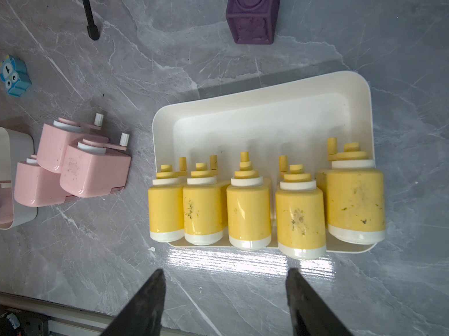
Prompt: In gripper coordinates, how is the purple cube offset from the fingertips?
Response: Go 1.1 in to the right, 5.3 in up and 8.5 in forward.

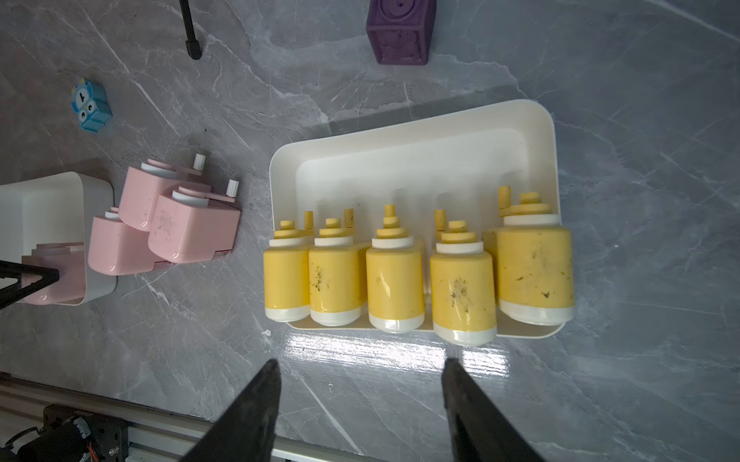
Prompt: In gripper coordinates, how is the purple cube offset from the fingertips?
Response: Go 1.2 in to the right, 5.4 in up and 8.8 in forward.

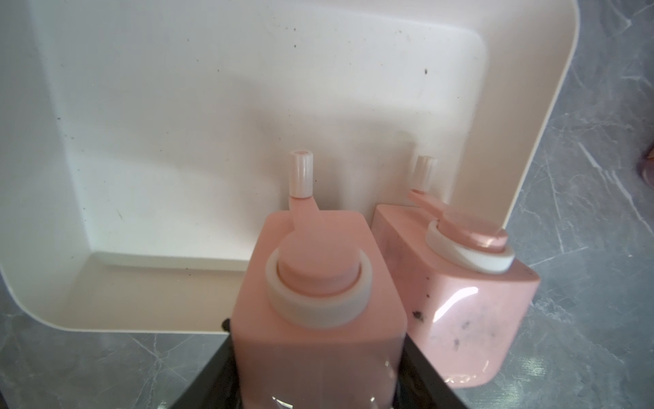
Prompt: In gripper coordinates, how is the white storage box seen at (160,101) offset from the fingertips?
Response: Go 3.7 in to the left, 3.0 in up and 3.2 in forward.

